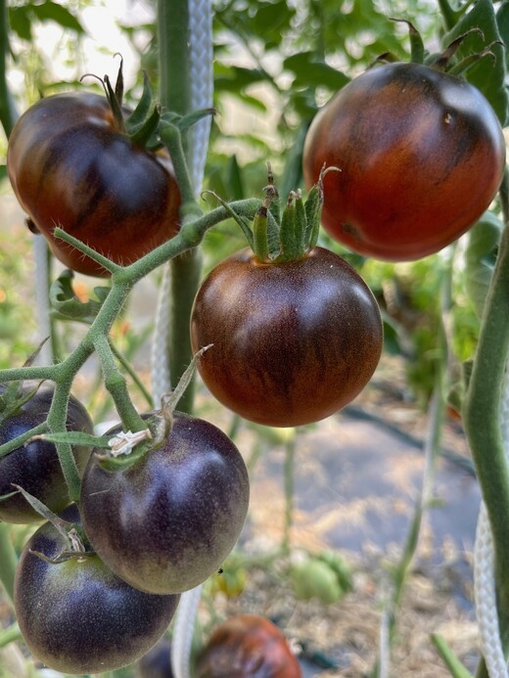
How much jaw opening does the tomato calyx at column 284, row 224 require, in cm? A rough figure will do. 3
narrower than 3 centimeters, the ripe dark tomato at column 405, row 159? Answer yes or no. no
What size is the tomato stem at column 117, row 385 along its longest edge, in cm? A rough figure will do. 3
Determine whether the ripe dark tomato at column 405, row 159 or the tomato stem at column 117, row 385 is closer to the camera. tomato stem
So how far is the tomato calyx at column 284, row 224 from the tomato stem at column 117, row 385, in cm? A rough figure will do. 7
